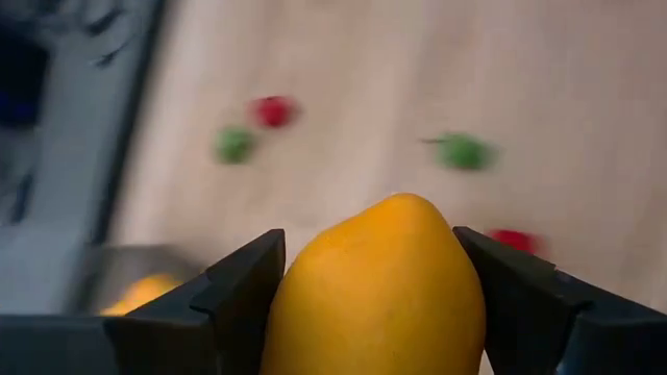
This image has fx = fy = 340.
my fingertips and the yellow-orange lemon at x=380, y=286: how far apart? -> Distance is 3.9 cm.
